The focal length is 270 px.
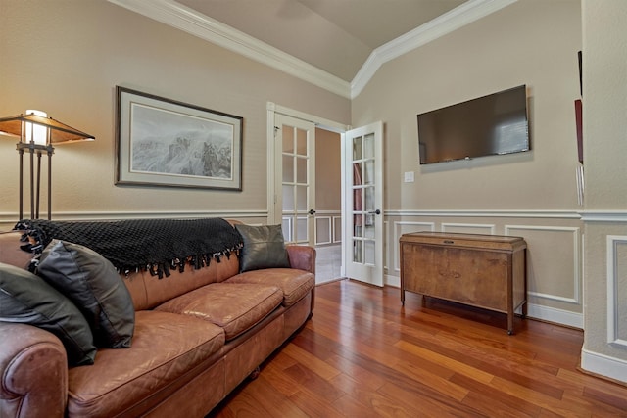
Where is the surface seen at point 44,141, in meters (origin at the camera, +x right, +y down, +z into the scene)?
(-1.65, -0.42, 1.69)

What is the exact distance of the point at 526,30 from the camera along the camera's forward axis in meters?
2.40

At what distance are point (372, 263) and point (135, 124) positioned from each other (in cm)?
289

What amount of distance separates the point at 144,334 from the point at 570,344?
268cm

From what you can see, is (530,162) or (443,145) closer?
(530,162)

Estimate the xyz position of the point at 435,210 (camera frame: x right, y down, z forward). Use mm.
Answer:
(1337, 21, 3004)

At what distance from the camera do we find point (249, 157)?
295 centimetres

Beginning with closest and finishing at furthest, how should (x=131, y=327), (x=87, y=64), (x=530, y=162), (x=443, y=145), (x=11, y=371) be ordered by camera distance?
(x=11, y=371)
(x=131, y=327)
(x=87, y=64)
(x=530, y=162)
(x=443, y=145)

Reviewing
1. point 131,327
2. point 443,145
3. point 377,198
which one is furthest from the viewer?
point 377,198

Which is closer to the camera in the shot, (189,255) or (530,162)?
(189,255)

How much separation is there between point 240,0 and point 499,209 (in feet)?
10.2

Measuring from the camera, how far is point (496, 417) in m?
1.26

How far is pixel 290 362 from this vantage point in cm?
173

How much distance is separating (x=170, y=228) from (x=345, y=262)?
245cm

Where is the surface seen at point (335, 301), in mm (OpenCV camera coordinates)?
(232, 969, 2885)

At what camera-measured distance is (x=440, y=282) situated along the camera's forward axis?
246cm

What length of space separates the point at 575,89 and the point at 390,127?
1.69 meters

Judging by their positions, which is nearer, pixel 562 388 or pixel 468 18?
pixel 562 388

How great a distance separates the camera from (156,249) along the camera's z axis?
5.70 feet

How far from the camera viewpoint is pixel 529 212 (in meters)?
2.39

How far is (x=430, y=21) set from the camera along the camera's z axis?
295 cm

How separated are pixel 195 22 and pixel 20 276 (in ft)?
8.36

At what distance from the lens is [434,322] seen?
2.32 metres
